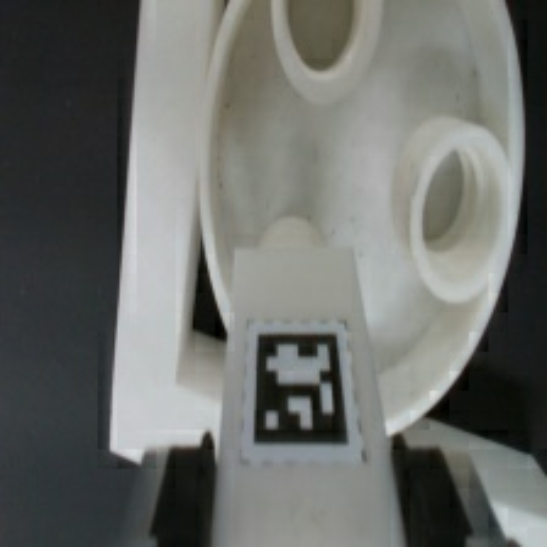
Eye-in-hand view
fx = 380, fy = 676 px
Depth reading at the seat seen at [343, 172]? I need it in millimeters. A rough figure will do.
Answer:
Along the camera's viewing axis, the seat seen at [343, 172] is 143 mm out.
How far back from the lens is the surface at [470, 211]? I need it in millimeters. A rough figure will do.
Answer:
The surface at [470, 211] appears at a camera distance of 139 mm.
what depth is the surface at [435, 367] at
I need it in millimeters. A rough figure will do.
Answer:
Along the camera's viewing axis, the surface at [435, 367] is 137 mm out.
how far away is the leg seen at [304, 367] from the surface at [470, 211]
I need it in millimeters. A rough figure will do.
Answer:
The surface at [470, 211] and the leg seen at [304, 367] are 87 mm apart.
